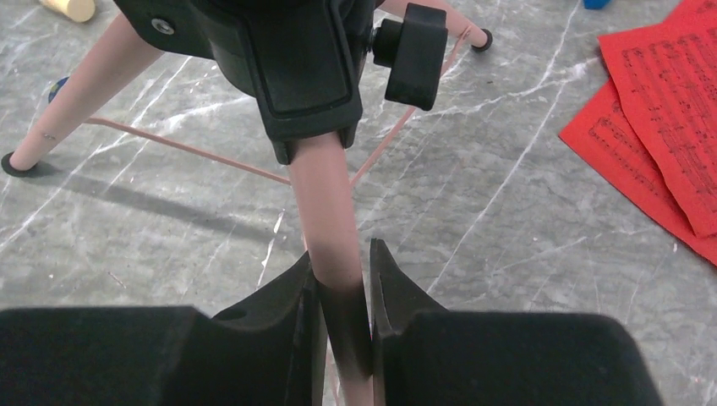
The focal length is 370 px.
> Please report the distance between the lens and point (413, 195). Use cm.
31.2
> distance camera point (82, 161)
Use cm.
29.5
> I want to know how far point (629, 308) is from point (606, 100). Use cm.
19.4
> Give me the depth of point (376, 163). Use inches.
12.5
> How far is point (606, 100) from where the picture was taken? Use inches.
13.9
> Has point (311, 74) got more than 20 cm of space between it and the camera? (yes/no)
No.
